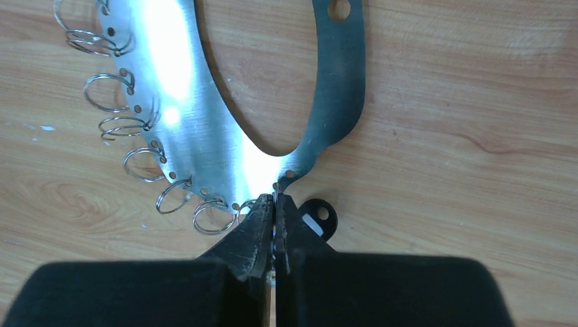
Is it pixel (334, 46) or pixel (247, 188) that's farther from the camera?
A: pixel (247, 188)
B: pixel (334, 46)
A
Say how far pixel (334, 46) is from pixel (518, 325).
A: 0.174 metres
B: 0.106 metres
A
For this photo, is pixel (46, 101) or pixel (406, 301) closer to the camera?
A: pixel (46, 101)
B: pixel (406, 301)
B
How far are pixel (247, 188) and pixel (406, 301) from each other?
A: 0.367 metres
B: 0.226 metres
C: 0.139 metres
C
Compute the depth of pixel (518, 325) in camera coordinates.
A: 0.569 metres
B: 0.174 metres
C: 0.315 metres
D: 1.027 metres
B
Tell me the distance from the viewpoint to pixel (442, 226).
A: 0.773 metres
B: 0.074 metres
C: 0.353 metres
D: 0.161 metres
D
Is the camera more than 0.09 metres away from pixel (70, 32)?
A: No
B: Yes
B
